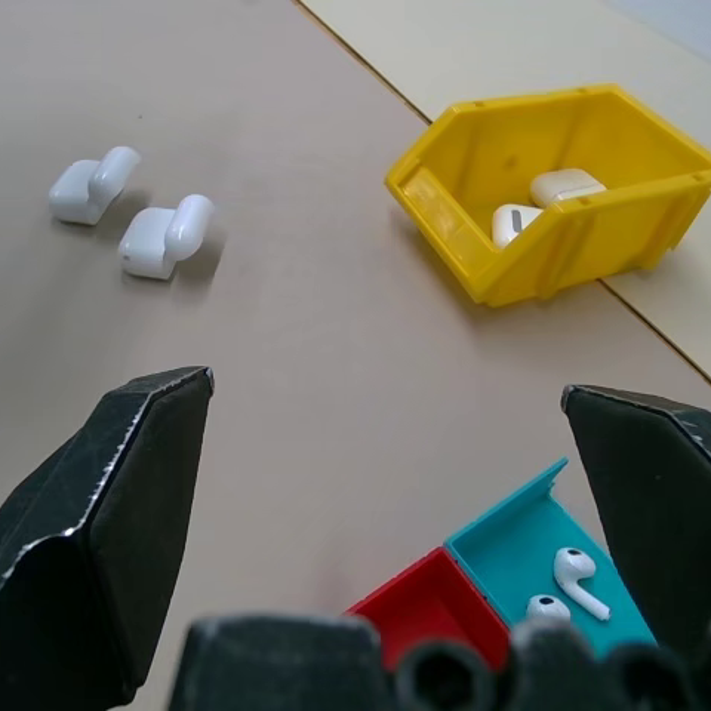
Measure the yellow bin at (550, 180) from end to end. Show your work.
Physical span ≈ 14.4 cm
Endpoints: (473, 102), (637, 267)
Span in pixels = sqrt((637 - 473)^2 + (267 - 102)^2) = 233 px
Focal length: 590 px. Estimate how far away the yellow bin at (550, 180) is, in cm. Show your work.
Depth = focal length * physical span / span in pixels = 590 * 14.4 / 233 = 36.5 cm
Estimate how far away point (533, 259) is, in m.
0.31
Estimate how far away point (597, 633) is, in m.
0.21
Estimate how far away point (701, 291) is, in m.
0.35
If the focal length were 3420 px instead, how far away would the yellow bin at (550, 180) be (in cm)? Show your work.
Depth = focal length * physical span / span in pixels = 3420 * 14.4 / 233 = 211.4 cm
